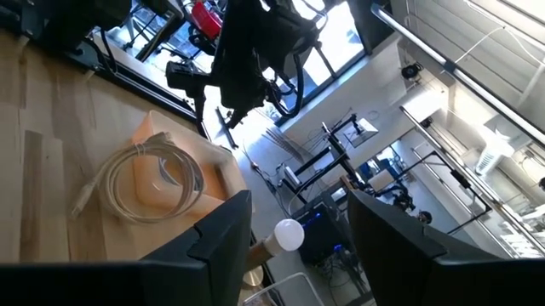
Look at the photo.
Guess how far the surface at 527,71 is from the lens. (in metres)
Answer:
The depth is 3.060 metres.
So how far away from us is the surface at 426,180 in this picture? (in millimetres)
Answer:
Close to 4258 millimetres.
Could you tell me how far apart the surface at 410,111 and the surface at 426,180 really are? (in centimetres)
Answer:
My estimate is 151.5 centimetres.
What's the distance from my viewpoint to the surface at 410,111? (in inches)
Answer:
Approximately 202.7 inches.
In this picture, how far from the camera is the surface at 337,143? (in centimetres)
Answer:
347.9 centimetres.
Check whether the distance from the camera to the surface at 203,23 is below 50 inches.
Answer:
no
